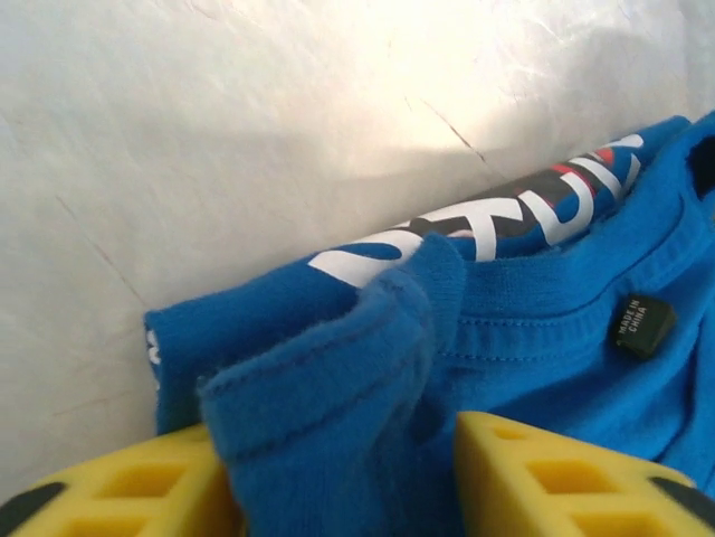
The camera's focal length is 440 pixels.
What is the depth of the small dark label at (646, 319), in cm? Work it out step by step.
Physical span ~ 1.6 cm
Endpoints: (631, 350), (657, 299)
Apparent span = sqrt((657 - 631)**2 + (350 - 299)**2) = 57 px
Depth = focal length * physical span / apparent span = 440 * 1.6 / 57 = 12.4 cm
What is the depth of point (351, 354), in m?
0.066
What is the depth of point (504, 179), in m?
0.145
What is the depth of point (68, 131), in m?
0.077
